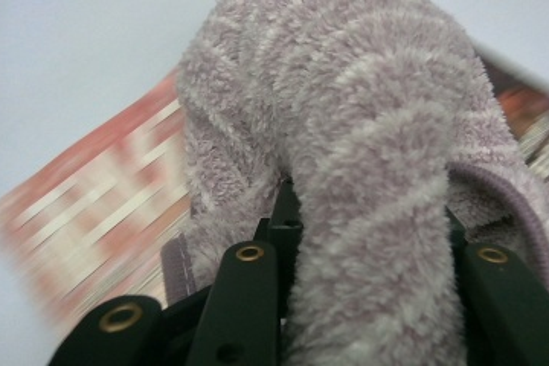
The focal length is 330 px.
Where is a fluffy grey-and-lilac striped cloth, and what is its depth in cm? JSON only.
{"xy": [336, 87], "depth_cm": 7.7}
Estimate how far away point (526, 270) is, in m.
0.065
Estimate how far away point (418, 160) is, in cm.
6.8
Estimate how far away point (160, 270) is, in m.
0.111
